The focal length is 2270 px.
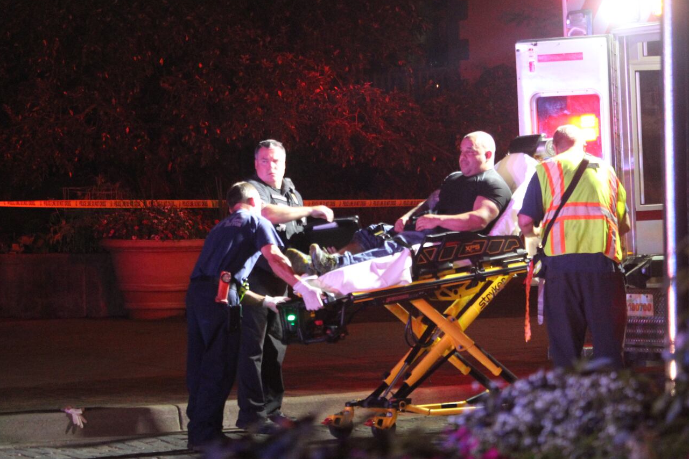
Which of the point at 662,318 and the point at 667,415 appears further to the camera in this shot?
the point at 662,318

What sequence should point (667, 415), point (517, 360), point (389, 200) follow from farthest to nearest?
point (389, 200) > point (517, 360) > point (667, 415)

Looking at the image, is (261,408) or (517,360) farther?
(517,360)

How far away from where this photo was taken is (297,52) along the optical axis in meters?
31.1

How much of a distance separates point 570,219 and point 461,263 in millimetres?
707

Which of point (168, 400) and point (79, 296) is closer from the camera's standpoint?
point (168, 400)

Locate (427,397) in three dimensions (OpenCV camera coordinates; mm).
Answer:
(589, 1204, 16196)

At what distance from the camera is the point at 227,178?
3548 centimetres

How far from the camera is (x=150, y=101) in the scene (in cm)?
3057

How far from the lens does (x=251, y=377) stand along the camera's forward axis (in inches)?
566

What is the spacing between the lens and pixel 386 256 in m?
13.1

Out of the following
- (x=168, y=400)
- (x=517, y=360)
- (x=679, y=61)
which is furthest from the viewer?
(x=517, y=360)

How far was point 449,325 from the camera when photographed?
1361 centimetres

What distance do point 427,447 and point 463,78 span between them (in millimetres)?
36942

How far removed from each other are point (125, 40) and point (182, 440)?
14.4 m

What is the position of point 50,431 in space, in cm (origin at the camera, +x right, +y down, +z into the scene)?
(-187, 129, 1449)

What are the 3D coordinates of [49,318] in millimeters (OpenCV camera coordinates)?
(-3522, 1063, 27115)

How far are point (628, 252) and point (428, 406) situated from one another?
13.0 feet

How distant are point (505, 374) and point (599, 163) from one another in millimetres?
1464

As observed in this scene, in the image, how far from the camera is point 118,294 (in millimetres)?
27345

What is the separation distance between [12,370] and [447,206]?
5.43 meters

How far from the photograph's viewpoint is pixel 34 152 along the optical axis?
28873mm

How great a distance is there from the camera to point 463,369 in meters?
14.2
